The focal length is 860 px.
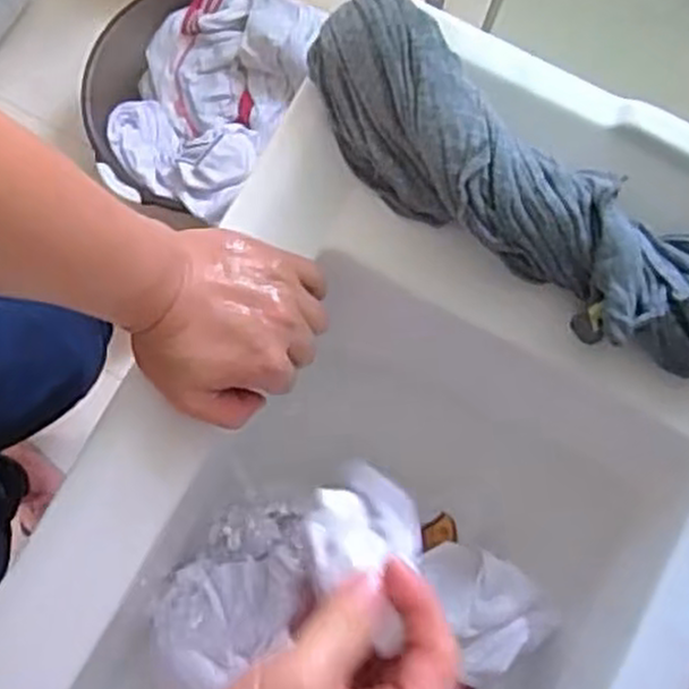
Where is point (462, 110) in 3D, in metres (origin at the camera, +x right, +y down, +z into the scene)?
(0.070, -0.139, 0.497)

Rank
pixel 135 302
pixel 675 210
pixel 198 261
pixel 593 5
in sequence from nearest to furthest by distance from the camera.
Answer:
pixel 135 302, pixel 198 261, pixel 675 210, pixel 593 5

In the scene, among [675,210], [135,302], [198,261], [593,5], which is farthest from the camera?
[593,5]

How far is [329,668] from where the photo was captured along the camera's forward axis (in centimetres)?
35.7

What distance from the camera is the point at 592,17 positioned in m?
1.510

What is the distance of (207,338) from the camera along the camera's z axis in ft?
1.655

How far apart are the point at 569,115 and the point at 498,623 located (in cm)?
34.0

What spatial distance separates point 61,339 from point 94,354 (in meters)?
0.081

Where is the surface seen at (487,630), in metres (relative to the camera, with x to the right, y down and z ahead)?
(0.094, 0.186, 0.605)

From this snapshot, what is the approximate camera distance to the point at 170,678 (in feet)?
1.995

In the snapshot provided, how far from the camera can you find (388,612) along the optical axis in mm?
393

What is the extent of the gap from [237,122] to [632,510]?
897mm

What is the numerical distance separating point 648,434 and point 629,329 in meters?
0.099

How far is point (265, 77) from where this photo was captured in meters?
1.253

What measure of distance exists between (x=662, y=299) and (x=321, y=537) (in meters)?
0.248

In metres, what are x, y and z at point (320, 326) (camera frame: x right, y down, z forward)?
(-0.016, -0.013, 0.564)

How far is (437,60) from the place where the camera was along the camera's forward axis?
49.6cm

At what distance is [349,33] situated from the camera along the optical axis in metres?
0.512

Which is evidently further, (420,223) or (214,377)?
(420,223)

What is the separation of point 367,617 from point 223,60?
1059mm

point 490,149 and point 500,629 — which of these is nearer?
point 490,149

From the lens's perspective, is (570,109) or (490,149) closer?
(490,149)

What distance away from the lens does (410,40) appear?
49.8cm
